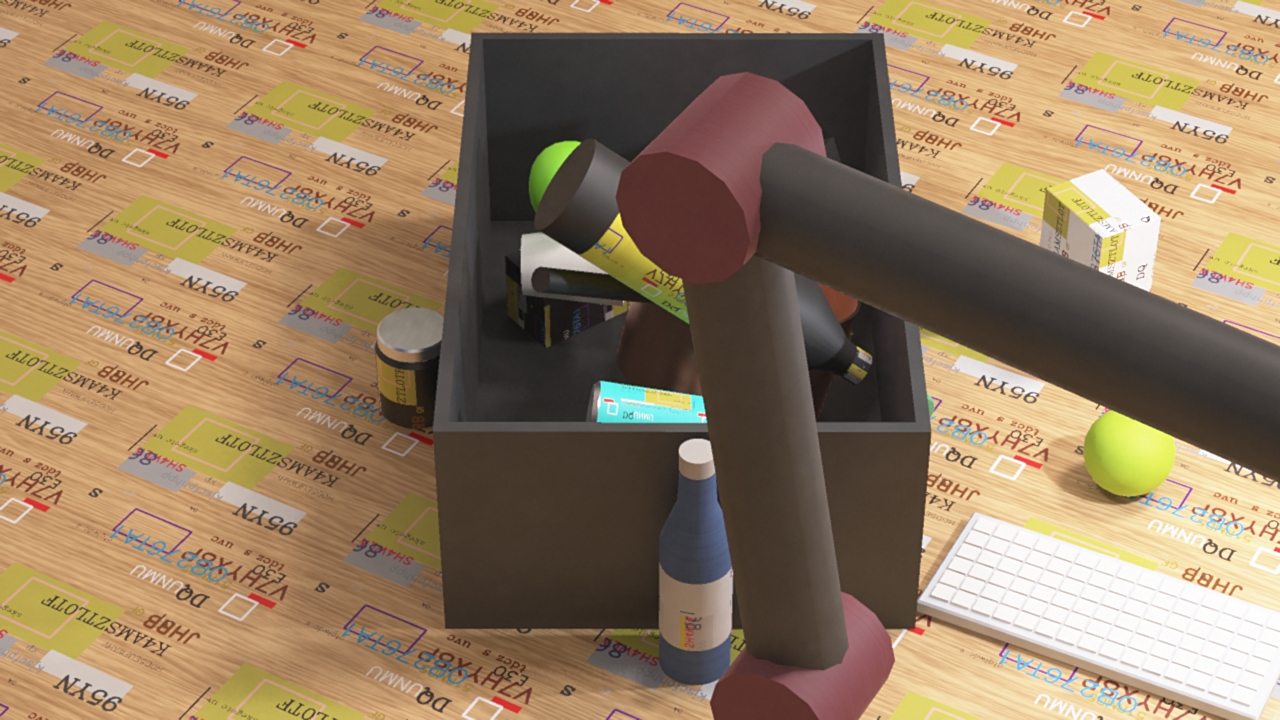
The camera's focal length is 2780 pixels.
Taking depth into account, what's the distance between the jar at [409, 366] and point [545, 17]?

approx. 0.74 m

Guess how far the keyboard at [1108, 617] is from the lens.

approx. 2.35 m

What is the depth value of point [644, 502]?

approx. 2.27 m

